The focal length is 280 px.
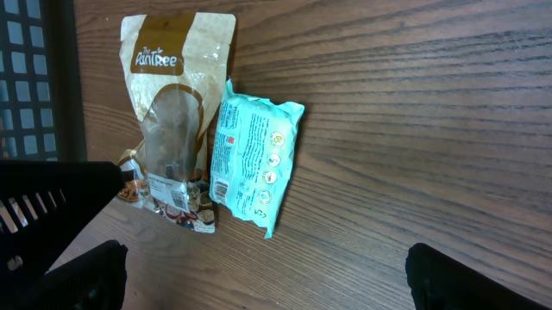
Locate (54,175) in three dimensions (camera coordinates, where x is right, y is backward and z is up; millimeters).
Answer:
(-111, -140, -11)

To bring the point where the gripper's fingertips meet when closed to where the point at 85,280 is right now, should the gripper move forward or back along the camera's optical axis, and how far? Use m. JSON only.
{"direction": "back", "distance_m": 0.020}

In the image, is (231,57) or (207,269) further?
(207,269)

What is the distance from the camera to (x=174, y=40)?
0.263 meters

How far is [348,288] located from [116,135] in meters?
0.362

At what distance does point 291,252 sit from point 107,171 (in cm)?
17.3

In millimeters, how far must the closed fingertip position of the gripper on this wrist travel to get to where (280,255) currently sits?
188

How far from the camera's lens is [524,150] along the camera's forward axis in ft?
0.527

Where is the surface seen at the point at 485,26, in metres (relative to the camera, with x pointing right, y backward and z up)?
(0.124, -0.162, 0.075)

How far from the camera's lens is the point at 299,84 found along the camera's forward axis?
0.762ft

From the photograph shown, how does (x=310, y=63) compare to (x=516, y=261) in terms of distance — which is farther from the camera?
(x=310, y=63)

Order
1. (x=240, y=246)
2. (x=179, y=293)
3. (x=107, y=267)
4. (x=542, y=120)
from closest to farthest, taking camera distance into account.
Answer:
(x=107, y=267), (x=542, y=120), (x=240, y=246), (x=179, y=293)

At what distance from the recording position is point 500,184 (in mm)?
169

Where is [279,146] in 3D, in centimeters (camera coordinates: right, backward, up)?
(0.4, -22.7, 0.6)

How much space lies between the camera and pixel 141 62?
0.914 feet

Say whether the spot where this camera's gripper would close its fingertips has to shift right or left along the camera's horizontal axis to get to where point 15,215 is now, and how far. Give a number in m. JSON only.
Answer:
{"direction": "left", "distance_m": 0.119}

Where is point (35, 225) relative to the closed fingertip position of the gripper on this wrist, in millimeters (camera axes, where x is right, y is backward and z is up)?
(-120, -45, -1)

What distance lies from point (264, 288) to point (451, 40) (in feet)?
0.887

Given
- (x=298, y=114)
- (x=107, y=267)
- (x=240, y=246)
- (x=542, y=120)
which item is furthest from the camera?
(x=240, y=246)

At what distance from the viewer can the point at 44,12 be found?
0.376 meters

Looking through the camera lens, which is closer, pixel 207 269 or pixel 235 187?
pixel 235 187

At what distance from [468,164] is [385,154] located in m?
0.051

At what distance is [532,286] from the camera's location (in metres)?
0.169

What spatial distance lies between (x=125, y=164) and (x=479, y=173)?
34.3cm

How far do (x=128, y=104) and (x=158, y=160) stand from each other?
132 millimetres

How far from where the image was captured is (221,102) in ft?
0.904

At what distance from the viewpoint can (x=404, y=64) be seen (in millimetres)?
188
